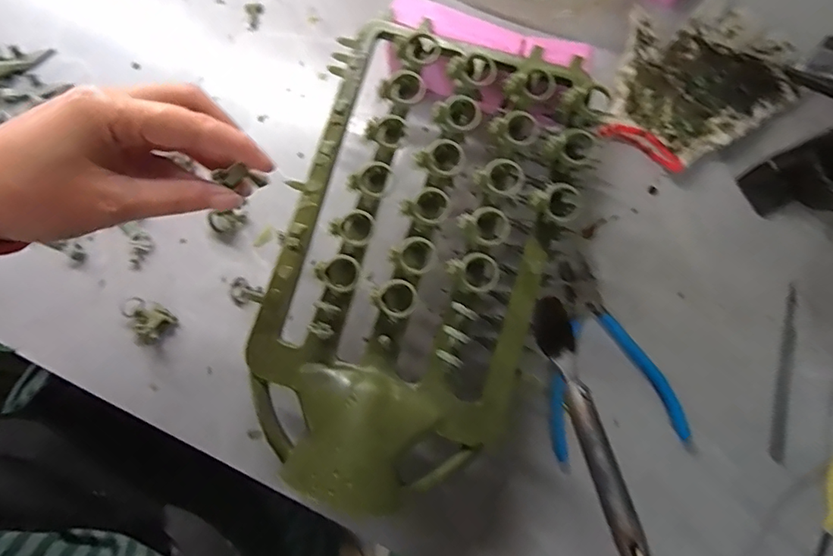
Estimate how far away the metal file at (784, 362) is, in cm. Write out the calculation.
Edges: (792, 282), (775, 462)
Physical size ≈ 14.2 cm
Apparent size = √((792 - 775)² + (462 - 282)²) = 181 px
Focal length ≈ 490 px
Depth = focal length × physical size / apparent size = 490 × 14.2 / 181 = 38.4 cm
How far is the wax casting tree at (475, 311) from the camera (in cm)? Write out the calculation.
Edges: (481, 49), (340, 511)
Physical size ≈ 32.7 cm
Apparent size = √((481 - 340)² + (511 - 49)²) = 483 px
Depth = focal length × physical size / apparent size = 490 × 32.7 / 483 = 33.2 cm
